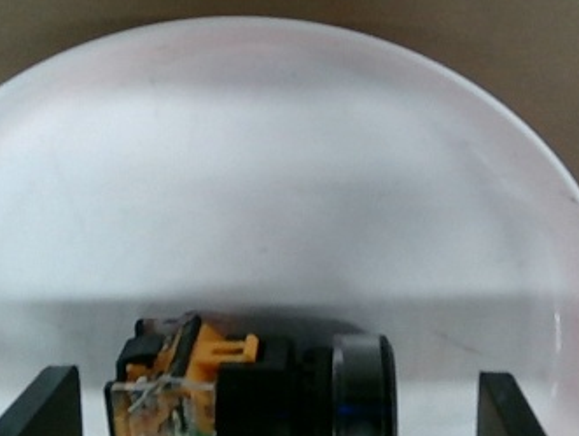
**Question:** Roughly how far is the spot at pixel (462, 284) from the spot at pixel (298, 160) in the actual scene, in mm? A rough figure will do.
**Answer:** 54 millimetres.

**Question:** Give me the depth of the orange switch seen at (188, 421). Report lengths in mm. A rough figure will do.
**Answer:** 162 millimetres.

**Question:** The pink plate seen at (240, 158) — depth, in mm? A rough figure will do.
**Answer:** 162 millimetres.

